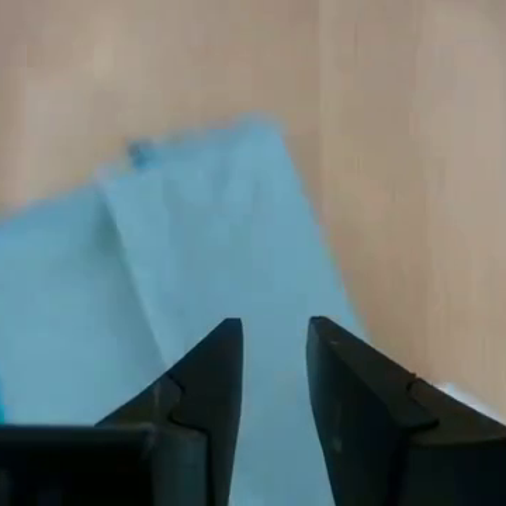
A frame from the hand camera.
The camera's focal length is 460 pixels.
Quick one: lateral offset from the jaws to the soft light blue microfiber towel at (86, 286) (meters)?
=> left: 0.071 meters
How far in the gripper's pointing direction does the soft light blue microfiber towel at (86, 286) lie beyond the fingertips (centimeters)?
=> 7.6 centimeters
